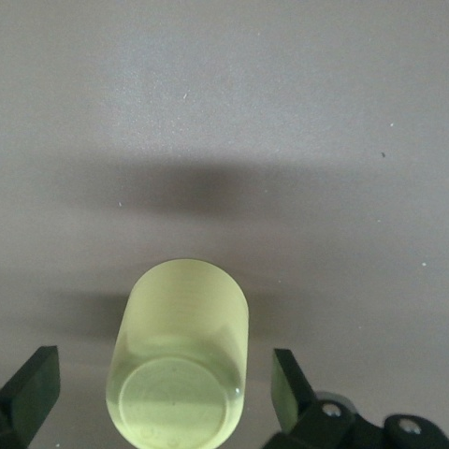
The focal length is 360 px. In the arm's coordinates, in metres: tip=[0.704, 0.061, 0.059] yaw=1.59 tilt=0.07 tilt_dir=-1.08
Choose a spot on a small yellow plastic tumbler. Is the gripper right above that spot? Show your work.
Small yellow plastic tumbler: at (175, 392)
Going straight down, the gripper lands at: (169, 357)
Offset right in the picture ≈ 0.005 m
Offset up in the picture ≈ -0.001 m
Picture right, in the arm's axes = (cos(yaw), sin(yaw)) = (cos(1.59), sin(1.59)) = (-0.019, 1.000)
Picture up, in the arm's axes = (-sin(yaw), cos(yaw)) = (-1.000, -0.019)
Move = offset right · picture right + offset up · picture up = 0.005 · (-0.019, 1.000) + (-0.001) · (-1.000, -0.019) = (0.001, 0.005) m
Target = tip + move = (0.704, 0.061) + (0.001, 0.005) = (0.705, 0.066) m
Distance to move = √(0.001² + 0.005²) = 0.005 m
Lined up (within 0.02 m)? 0.005 < 0.02, so yes
